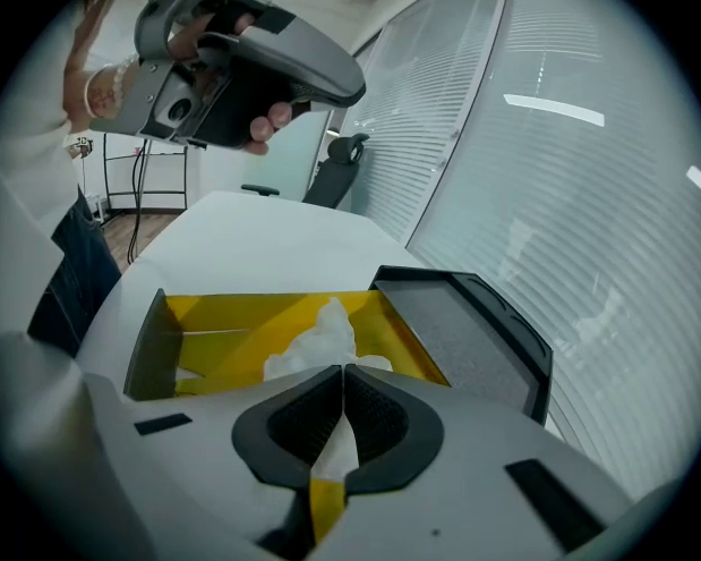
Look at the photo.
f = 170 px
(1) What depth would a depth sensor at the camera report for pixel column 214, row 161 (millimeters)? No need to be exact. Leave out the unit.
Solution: 1385
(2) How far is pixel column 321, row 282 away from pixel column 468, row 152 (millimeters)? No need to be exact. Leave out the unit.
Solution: 491
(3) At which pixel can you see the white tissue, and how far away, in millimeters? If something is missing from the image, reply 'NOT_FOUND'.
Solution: column 317, row 341, 121 millimetres
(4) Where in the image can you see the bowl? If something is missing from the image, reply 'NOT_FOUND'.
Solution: NOT_FOUND
